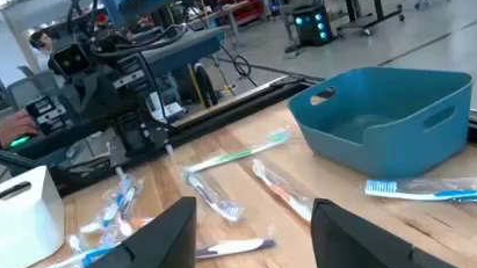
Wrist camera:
Would cropping away the left half of this picture keep the teal bin at pixel x=354, y=117 in view? -> yes
To drop the teal bin at pixel x=354, y=117 out of the shot soonest, which way should the camera pan, left or right? -> left
